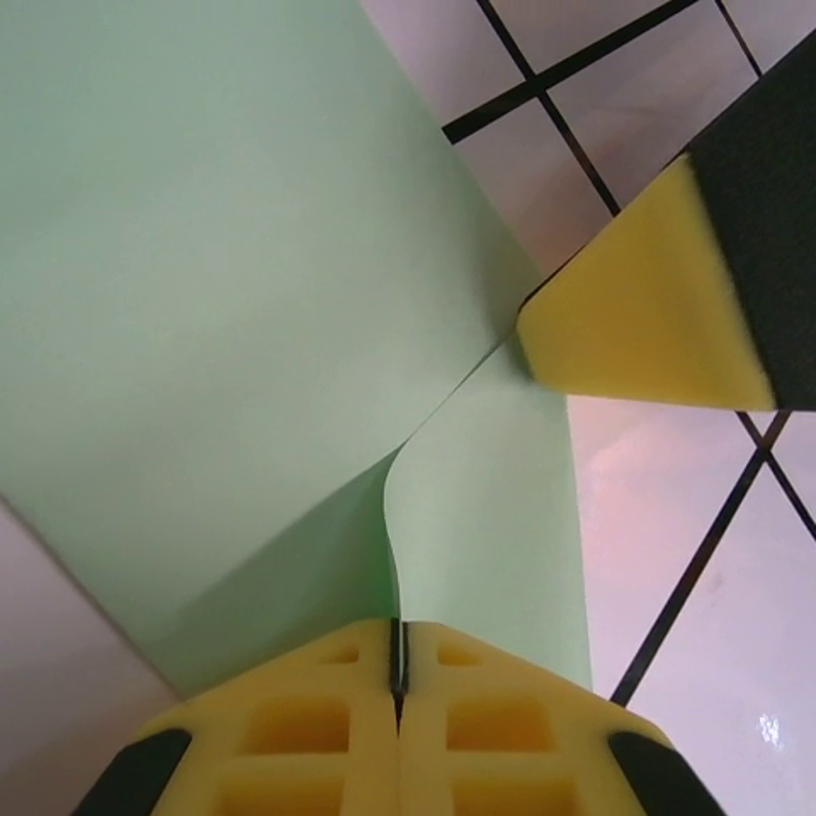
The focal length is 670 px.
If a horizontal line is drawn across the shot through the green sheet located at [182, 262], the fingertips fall below it.
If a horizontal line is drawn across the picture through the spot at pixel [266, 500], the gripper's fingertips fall below it.
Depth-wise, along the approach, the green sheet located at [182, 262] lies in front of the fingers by 2.6cm.
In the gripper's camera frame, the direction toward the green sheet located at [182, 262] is up.
